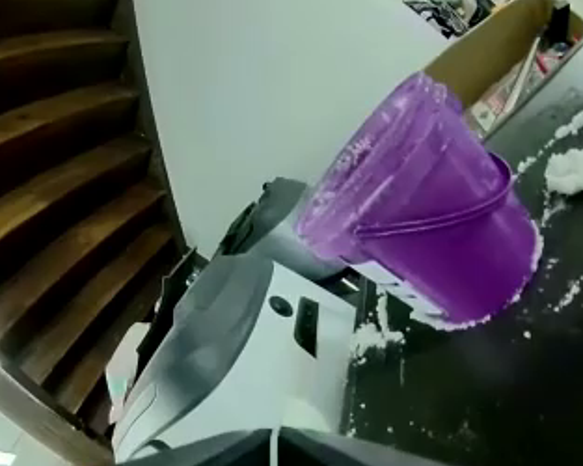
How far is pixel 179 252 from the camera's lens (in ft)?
6.054

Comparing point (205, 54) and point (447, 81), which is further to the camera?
point (205, 54)

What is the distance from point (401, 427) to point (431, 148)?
0.213m

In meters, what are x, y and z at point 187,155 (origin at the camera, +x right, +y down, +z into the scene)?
(-0.571, -0.444, 1.516)

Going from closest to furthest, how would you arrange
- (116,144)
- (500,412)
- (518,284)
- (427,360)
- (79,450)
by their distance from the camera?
1. (500,412)
2. (518,284)
3. (427,360)
4. (79,450)
5. (116,144)

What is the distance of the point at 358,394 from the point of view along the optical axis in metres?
0.267

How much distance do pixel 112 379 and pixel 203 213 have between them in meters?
1.275

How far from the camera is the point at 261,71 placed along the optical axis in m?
1.285

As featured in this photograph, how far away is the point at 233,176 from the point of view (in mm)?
1554

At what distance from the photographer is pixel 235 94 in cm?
134.1

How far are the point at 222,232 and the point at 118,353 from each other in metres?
1.238

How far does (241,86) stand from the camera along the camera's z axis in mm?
1322

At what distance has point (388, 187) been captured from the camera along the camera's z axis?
160 millimetres

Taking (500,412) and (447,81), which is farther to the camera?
(447,81)

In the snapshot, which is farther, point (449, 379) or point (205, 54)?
point (205, 54)

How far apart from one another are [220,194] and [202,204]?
0.141 meters

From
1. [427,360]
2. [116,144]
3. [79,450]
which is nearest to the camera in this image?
[427,360]

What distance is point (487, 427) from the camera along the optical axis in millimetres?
135

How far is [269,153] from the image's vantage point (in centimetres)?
147.5

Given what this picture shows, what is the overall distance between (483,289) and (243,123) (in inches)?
55.53

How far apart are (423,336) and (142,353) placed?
49.5cm

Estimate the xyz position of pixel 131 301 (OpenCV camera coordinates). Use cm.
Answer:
(-95.3, 37.8, 148.0)

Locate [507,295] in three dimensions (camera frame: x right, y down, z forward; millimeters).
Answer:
(170, 42, 188)
